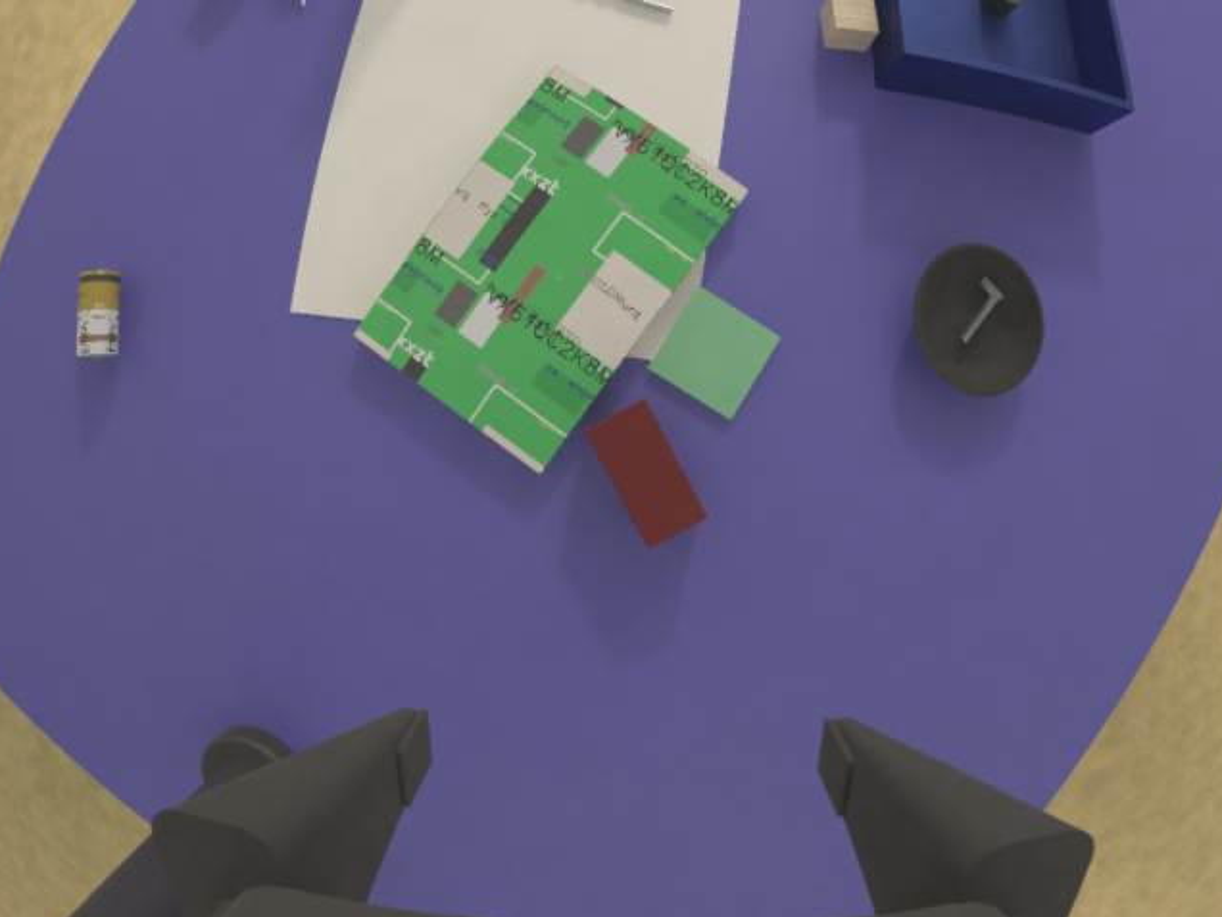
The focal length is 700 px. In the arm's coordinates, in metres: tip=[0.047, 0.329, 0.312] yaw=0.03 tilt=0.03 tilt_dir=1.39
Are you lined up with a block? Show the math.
Block: at (646, 473)
Where the gripper would land: (627, 510)
Offset right in the picture ≈ 0.010 m
Offset up in the picture ≈ 0.027 m
Picture right, in the arm's axes = (cos(yaw), sin(yaw)) = (cos(0.03), sin(0.03)) = (1.000, 0.030)
Picture up, in the arm's axes = (-sin(yaw), cos(yaw)) = (-0.030, 1.000)
Move = offset right * picture right + offset up * picture up = 0.010 * (1.000, 0.030) + 0.027 * (-0.030, 1.000) = (0.009, 0.027) m
Goal = tip + move = (0.047, 0.329) + (0.009, 0.027) = (0.056, 0.356) m
Distance to move = sqrt(0.009^2 + 0.027^2) = 0.028 m
Lined up (within 0.02 m)? 0.028 >= 0.02, so no
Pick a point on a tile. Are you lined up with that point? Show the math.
Tile: at (713, 352)
Where the gripper would land: (627, 510)
Offset right in the picture ≈ 0.051 m
Offset up in the picture ≈ 0.098 m
Picture right, in the arm's axes = (cos(yaw), sin(yaw)) = (cos(0.03), sin(0.03)) = (1.000, 0.030)
Picture up, in the arm's axes = (-sin(yaw), cos(yaw)) = (-0.030, 1.000)
Move = offset right * picture right + offset up * picture up = 0.051 * (1.000, 0.030) + 0.098 * (-0.030, 1.000) = (0.048, 0.100) m
Goal = tip + move = (0.047, 0.329) + (0.048, 0.100) = (0.095, 0.429) m
Distance to move = sqrt(0.048^2 + 0.100^2) = 0.111 m
Lined up (within 0.02 m)? 0.111 >= 0.02, so no
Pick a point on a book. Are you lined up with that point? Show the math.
Book: at (548, 264)
Where the gripper would land: (627, 510)
Offset right in the picture ≈ -0.049 m
Offset up in the picture ≈ 0.148 m
Picture right, in the arm's axes = (cos(yaw), sin(yaw)) = (cos(0.03), sin(0.03)) = (1.000, 0.030)
Picture up, in the arm's axes = (-sin(yaw), cos(yaw)) = (-0.030, 1.000)
Move = offset right * picture right + offset up * picture up = -0.049 * (1.000, 0.030) + 0.148 * (-0.030, 1.000) = (-0.053, 0.147) m
Goal = tip + move = (0.047, 0.329) + (-0.053, 0.147) = (-0.006, 0.476) m
Distance to move = sqrt((-0.053)^2 + 0.147^2) = 0.156 m
Lined up (within 0.02 m)? 0.156 >= 0.02, so no
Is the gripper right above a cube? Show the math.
Cube: at (848, 24)
Where the gripper would land: (627, 510)
Offset right in the picture ≈ 0.138 m
Offset up in the picture ≈ 0.315 m
Picture right, in the arm's axes = (cos(yaw), sin(yaw)) = (cos(0.03), sin(0.03)) = (1.000, 0.030)
Picture up, in the arm's axes = (-sin(yaw), cos(yaw)) = (-0.030, 1.000)
Move = offset right * picture right + offset up * picture up = 0.138 * (1.000, 0.030) + 0.315 * (-0.030, 1.000) = (0.129, 0.319) m
Goal = tip + move = (0.047, 0.329) + (0.129, 0.319) = (0.176, 0.648) m
Distance to move = sqrt(0.129^2 + 0.319^2) = 0.344 m
Lined up (within 0.02 m)? 0.344 >= 0.02, so no
